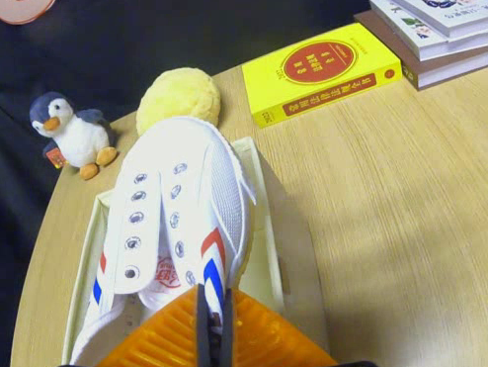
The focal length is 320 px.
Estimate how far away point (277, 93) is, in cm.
53.8
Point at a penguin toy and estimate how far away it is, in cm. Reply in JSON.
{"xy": [75, 135], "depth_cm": 66.2}
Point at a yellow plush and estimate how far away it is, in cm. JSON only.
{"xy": [179, 97], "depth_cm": 54.8}
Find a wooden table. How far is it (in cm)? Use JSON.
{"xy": [460, 224], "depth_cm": 27.8}
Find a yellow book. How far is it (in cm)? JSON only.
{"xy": [319, 75], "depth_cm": 52.0}
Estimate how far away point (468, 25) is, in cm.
34.6
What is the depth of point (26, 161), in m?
1.018
